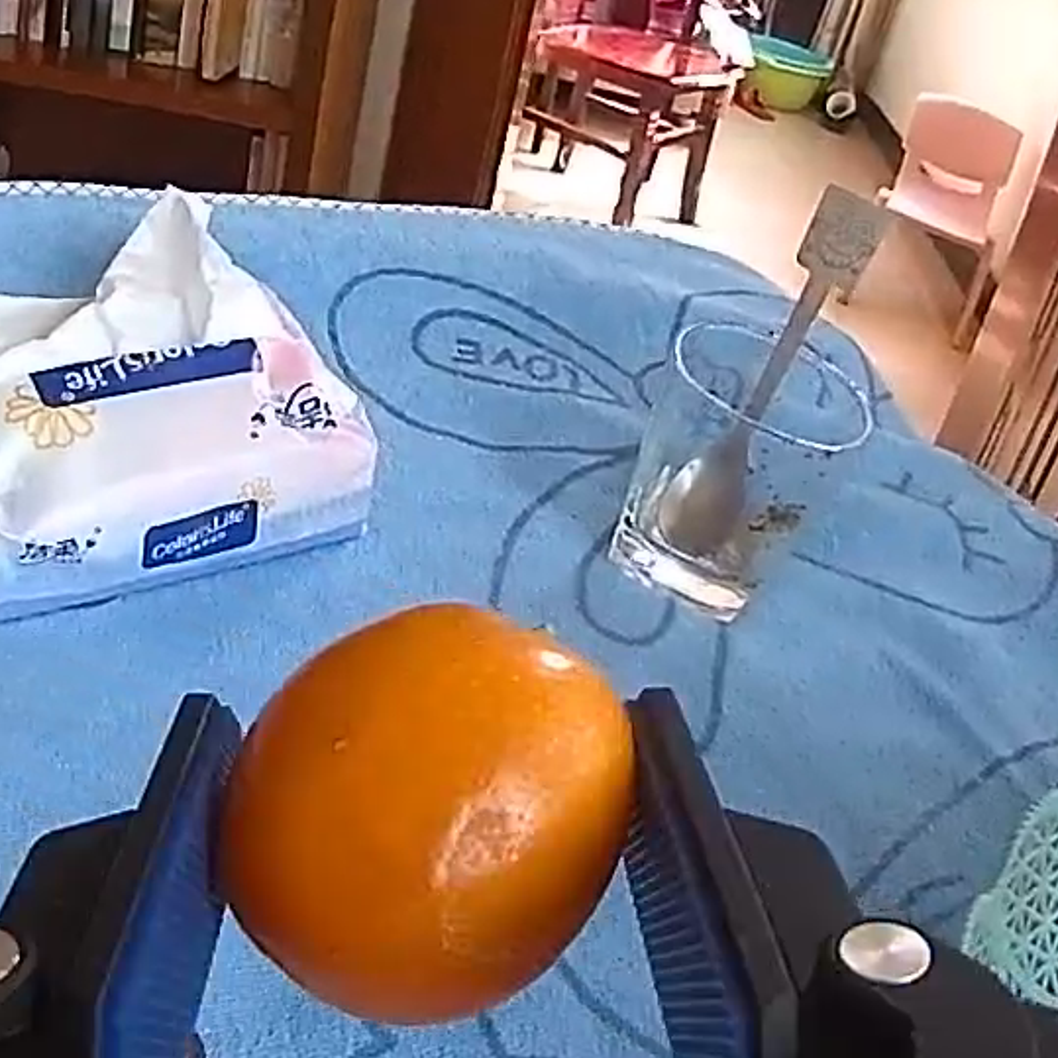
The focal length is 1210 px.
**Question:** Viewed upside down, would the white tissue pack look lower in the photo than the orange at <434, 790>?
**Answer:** yes

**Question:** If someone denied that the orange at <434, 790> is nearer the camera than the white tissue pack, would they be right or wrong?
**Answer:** wrong

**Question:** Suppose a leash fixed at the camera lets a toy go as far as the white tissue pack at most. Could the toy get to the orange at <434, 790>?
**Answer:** yes

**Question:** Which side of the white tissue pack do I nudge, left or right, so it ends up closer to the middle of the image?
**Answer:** left

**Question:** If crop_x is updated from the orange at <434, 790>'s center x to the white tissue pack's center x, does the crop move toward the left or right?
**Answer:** left

